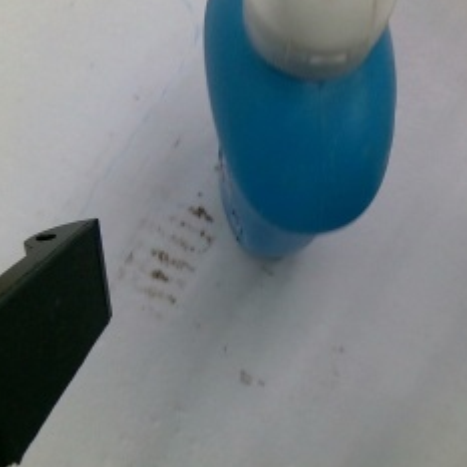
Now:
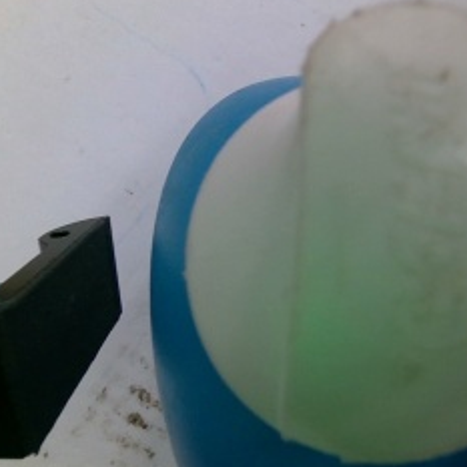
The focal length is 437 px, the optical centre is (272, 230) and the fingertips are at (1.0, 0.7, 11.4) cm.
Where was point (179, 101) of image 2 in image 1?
[169, 18]
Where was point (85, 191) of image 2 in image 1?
[100, 100]
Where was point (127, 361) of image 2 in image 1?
[147, 231]
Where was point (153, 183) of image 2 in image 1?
[155, 87]
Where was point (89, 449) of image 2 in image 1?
[124, 299]
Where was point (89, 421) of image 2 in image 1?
[121, 279]
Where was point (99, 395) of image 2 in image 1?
[127, 259]
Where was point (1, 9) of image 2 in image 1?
out of view
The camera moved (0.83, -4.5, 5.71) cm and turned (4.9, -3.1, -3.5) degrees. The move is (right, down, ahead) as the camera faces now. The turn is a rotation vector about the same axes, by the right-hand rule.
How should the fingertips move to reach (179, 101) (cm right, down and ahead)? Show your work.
Match in image 1: (169, 18)
Lens distortion: small
Corrected for the turn = (169, 18) rotated by (-4.9, 3.1, 3.5) degrees = (208, 59)
Shift in y = 59 - 101 = -42 px
Pixels from centre = 59 - 230 = -171 px
Depth = (focal length * move down - pixels from centre * move ahead) / shift = (437 * (-4.5) - (-171) * 5.71) / (-42) = (-1966.5 - (-976.41)) / (-42) = -990.09 / (-42) = 23.6 cm
Right of the camera = (x - centre x) * depth / focal length = (179 - 272) * 23.6 / 437 = -5.0 cm
Down from the camera = (y - centre y) * depth / focal length = (101 - 230) * 23.6 / 437 = -7.0 cm
Offset = (right, down, depth) - fingertips = (-5.0, -7.0, 23.6) - (1.0, 0.7, 11.4) = (-6.0, -7.7, 12.2) cm
Would the fingertips close on that exact spot? no
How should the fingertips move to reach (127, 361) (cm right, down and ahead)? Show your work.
Match in image 1: (147, 231)
Lens distortion: small
Corrected for the turn = (147, 231) rotated by (-4.9, 3.1, 3.5) degrees = (171, 261)
Shift in y = 261 - 361 = -100 px
Pixels from centre = 261 - 230 = 31 px
Depth = (focal length * move down - pixels from centre * move ahead) / shift = (437 * (-4.5) - 31 * 5.71) / (-100) = (-1966.5 - 177.01) / (-100) = -2143.51 / (-100) = 21.4 cm
Right of the camera = (x - centre x) * depth / focal length = (127 - 272) * 21.4 / 437 = -7.1 cm
Down from the camera = (y - centre y) * depth / focal length = (361 - 230) * 21.4 / 437 = 6.4 cm
Offset = (right, down, depth) - fingertips = (-7.1, 6.4, 21.4) - (1.0, 0.7, 11.4) = (-8.1, 5.7, 10.0) cm
Would the fingertips close on that exact spot? no
